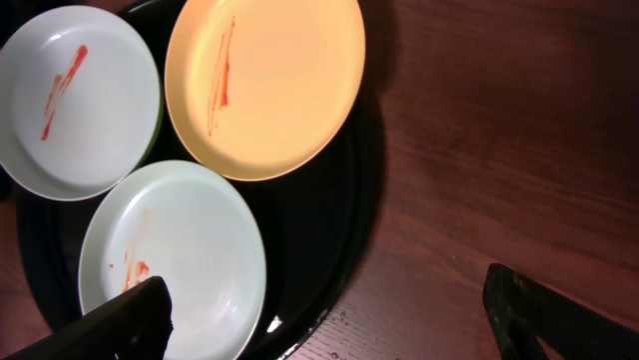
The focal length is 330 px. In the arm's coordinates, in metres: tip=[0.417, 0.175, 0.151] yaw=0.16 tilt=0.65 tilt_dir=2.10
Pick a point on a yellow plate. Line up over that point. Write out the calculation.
Yellow plate: at (266, 85)
Going straight down, the gripper lands at: (372, 259)
Offset right in the picture ~ -0.083 m
Offset up in the picture ~ 0.141 m
Picture right, in the arm's axes = (cos(yaw), sin(yaw)) = (cos(0.16), sin(0.16)) = (0.987, 0.159)
Picture up, in the arm's axes = (-sin(yaw), cos(yaw)) = (-0.159, 0.987)
Move = offset right * picture right + offset up * picture up = -0.083 * (0.987, 0.159) + 0.141 * (-0.159, 0.987) = (-0.104, 0.126) m
Target = tip + move = (0.417, 0.175) + (-0.104, 0.126) = (0.313, 0.301) m
Length of the move = sqrt((-0.104)**2 + 0.126**2) = 0.163 m
Lined up to begin with (within 0.02 m)? 0.163 >= 0.02, so no
